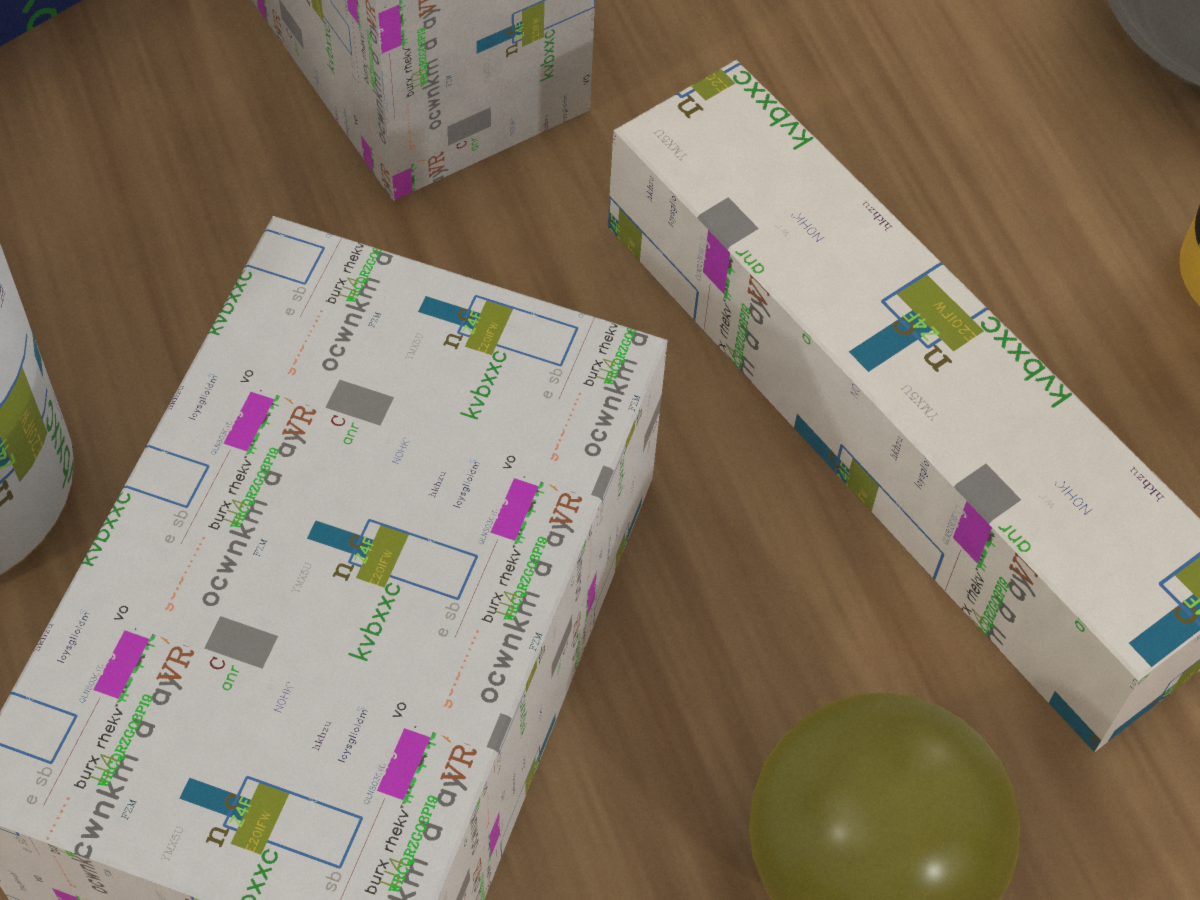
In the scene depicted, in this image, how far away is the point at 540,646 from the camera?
42.3cm

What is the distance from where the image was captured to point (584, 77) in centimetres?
56.1

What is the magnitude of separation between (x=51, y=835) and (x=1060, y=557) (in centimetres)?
22.2

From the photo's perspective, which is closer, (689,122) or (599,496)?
(599,496)

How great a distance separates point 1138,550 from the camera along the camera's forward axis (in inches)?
18.24

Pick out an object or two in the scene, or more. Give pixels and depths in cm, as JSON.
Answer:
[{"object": "box", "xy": [917, 399], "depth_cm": 48.2}]

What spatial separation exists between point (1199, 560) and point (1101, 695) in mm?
37

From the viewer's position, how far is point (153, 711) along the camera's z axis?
1.354 feet

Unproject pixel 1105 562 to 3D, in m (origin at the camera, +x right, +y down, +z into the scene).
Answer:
(0.112, 0.025, 0.461)

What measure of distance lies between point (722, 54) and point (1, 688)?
26.2 cm

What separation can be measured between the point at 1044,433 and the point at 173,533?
197mm

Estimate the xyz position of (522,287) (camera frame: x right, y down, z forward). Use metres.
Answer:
(-0.020, -0.042, 0.545)

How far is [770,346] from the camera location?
51.1 cm

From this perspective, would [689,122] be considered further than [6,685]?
Yes

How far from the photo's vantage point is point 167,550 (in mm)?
431

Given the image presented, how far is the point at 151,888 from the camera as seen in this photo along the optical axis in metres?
0.400

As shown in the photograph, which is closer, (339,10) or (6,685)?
(6,685)

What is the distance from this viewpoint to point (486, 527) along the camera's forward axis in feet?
1.431
